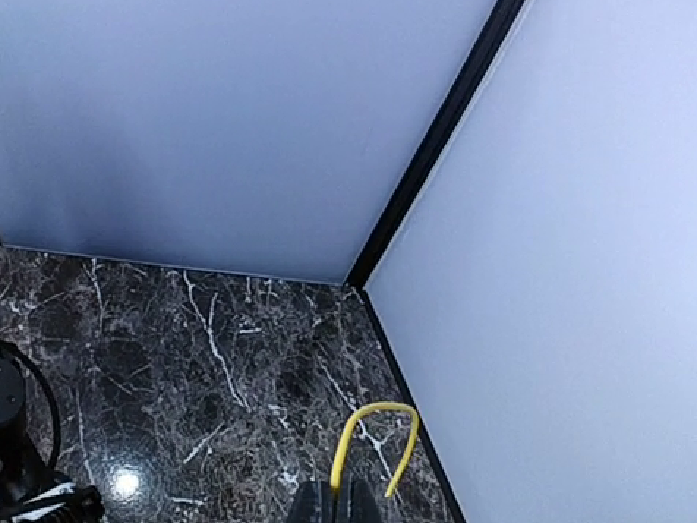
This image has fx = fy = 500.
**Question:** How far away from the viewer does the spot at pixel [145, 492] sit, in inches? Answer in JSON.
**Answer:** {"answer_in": 20.8}

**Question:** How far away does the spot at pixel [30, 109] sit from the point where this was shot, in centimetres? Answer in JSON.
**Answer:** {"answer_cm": 61.3}

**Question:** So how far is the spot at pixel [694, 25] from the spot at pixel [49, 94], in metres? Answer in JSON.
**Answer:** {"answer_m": 0.867}

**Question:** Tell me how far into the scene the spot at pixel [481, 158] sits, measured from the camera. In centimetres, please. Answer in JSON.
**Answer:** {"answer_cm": 79.0}

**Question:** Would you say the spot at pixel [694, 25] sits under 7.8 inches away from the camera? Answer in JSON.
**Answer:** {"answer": false}

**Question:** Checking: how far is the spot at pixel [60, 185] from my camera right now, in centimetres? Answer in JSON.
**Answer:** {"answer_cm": 71.6}

